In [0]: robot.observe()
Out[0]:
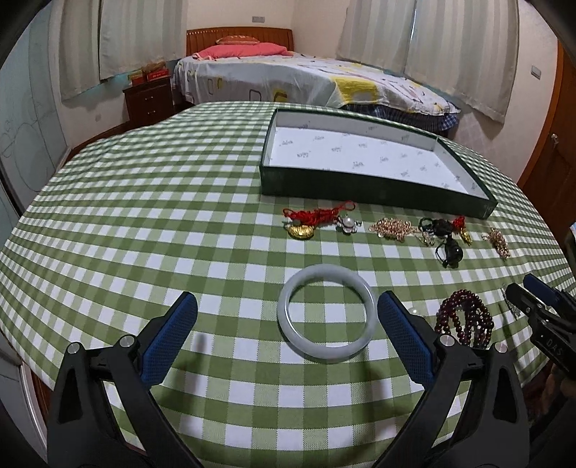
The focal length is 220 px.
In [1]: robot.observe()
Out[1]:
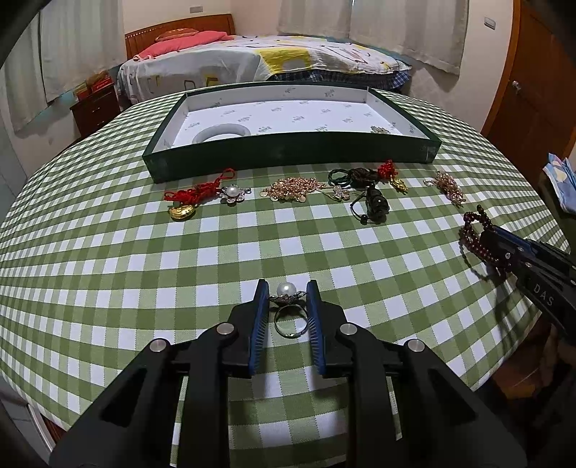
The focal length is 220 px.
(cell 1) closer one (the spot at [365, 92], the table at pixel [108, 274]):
table at pixel [108, 274]
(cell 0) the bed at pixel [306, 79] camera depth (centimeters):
57.9
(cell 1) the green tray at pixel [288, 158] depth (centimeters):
20.3
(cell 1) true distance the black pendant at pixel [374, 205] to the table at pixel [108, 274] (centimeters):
21.6
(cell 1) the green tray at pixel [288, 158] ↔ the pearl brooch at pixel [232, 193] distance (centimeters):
6.6
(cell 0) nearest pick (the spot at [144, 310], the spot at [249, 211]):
spot at [144, 310]
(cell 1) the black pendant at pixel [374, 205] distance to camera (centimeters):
16.4
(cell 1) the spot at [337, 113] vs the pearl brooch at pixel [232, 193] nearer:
pearl brooch at pixel [232, 193]
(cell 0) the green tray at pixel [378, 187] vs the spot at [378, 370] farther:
green tray at pixel [378, 187]
